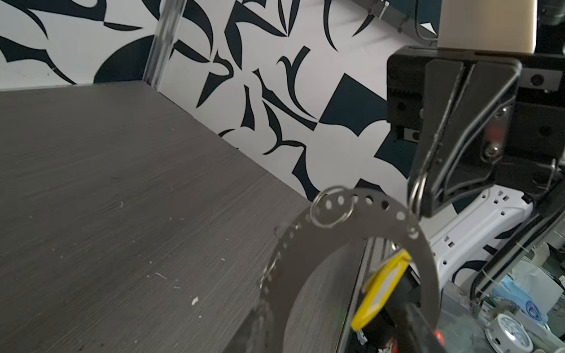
viewer distance to pixel (229, 61) (millimeters): 816
depth of pixel (273, 2) (millimeters): 719
deeper of pixel (217, 4) and pixel (204, 305): pixel (217, 4)
shallower of pixel (544, 114) and pixel (83, 123): pixel (544, 114)
lens-to-pixel (262, 115) distance (millimeters): 823
